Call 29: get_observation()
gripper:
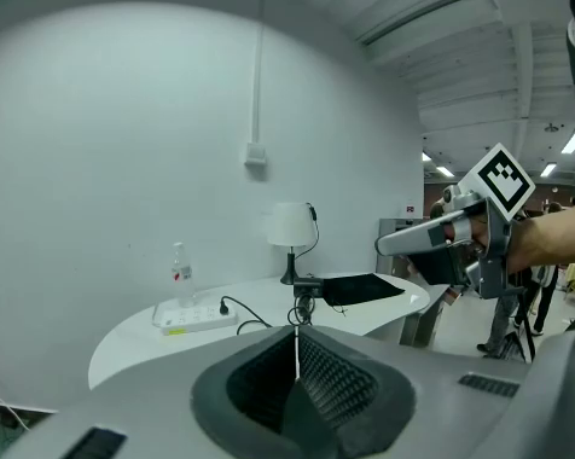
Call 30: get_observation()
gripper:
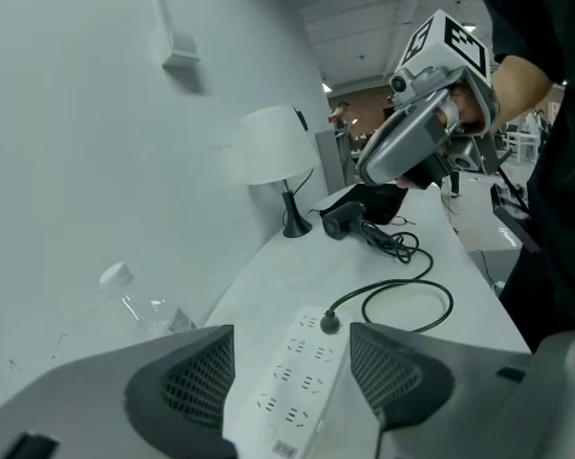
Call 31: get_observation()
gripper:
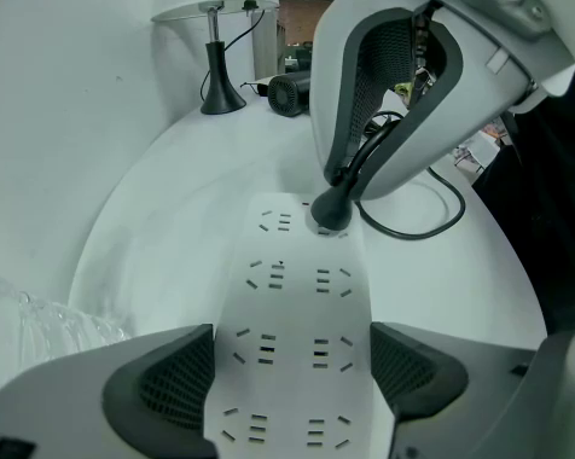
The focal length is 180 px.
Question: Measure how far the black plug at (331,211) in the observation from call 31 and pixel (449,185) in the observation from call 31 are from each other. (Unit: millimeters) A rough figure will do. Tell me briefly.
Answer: Looks like 241 mm.

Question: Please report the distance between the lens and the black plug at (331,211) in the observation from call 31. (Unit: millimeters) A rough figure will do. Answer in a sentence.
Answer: That's 118 mm.

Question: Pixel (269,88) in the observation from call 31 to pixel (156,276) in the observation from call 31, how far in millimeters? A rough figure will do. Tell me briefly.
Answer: 336 mm or so.

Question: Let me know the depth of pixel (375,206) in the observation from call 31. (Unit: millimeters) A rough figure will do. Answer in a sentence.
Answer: It's about 186 mm away.

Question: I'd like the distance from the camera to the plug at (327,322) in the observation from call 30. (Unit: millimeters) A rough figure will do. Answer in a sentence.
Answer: The camera is 227 mm from the plug at (327,322) in the observation from call 30.

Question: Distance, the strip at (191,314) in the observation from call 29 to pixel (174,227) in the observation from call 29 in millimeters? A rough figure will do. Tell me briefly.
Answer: Roughly 346 mm in a straight line.

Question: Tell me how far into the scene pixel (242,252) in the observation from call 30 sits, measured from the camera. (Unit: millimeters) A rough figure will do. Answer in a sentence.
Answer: Its depth is about 489 mm.

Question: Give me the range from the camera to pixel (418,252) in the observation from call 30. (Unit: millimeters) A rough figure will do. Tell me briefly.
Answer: 334 mm.

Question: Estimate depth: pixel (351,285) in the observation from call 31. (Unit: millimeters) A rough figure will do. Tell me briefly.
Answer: 104 mm or so.

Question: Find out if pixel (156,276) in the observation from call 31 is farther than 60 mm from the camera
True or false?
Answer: True.

